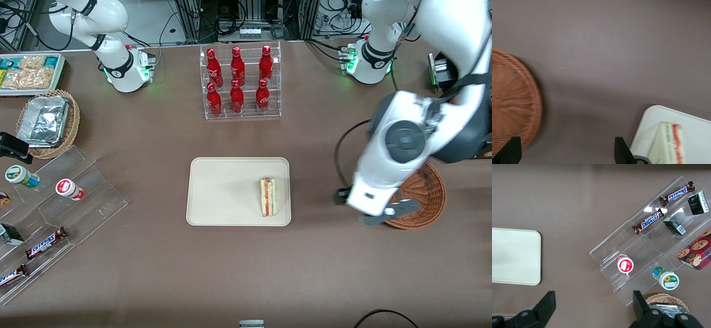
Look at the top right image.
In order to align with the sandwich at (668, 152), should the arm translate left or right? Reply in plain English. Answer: From what I can see, right.
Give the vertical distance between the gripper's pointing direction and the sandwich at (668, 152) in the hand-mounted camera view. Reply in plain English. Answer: Approximately 13.3 cm down.
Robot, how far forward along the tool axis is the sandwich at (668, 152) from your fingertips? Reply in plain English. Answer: I'd say 19.1 cm.
